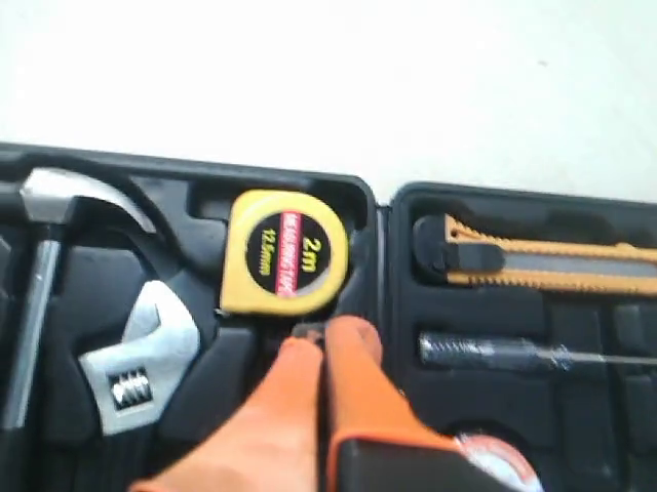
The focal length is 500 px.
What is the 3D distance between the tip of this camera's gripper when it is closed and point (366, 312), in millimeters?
110

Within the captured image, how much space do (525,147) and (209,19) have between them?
20.6 centimetres

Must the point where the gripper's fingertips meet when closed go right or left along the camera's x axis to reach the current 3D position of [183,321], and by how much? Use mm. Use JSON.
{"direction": "left", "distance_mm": 64}

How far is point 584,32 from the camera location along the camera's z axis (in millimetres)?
332

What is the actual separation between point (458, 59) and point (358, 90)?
0.068 m

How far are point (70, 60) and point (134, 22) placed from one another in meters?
0.044

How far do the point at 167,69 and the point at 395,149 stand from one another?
5.58 inches

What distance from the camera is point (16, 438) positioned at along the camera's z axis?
0.690 feet

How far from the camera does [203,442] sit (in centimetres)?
21.5

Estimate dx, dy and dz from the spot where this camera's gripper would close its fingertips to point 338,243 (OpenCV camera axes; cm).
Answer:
(0.6, -2.3, 10.9)

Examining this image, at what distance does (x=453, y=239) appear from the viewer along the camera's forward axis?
0.811ft

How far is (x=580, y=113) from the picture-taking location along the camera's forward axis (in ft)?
1.026

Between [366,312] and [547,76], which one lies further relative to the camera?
[547,76]

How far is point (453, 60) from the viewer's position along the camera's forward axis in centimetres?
31.8

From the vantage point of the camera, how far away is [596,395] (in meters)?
0.239

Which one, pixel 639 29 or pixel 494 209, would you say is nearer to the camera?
pixel 494 209

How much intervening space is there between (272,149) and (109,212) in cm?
9.4

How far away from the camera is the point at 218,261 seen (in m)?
0.236

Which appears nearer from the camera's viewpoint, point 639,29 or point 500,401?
point 500,401

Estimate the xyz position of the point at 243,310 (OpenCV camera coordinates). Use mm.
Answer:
(-37, 38, 222)

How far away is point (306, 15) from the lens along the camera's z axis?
319 mm

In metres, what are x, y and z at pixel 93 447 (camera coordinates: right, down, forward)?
(-0.098, 0.094, 0.215)

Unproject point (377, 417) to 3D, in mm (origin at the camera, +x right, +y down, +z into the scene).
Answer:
(8, 30, 78)

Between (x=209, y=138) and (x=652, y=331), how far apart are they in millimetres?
248

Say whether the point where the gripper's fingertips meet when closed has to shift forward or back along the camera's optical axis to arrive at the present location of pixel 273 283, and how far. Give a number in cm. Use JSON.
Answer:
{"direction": "forward", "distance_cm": 10.4}
